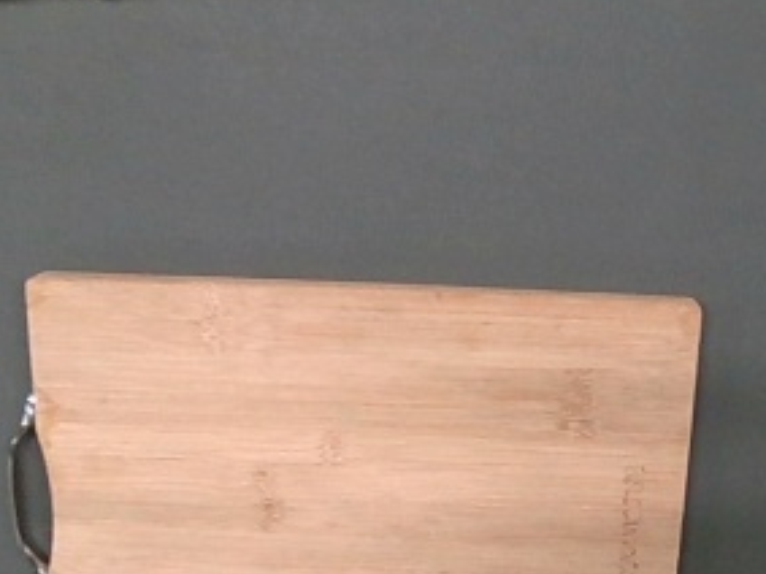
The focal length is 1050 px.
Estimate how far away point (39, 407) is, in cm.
52.9
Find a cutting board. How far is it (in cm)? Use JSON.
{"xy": [342, 499], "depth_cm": 53.8}
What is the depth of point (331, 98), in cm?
50.0
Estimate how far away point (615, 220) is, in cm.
51.3
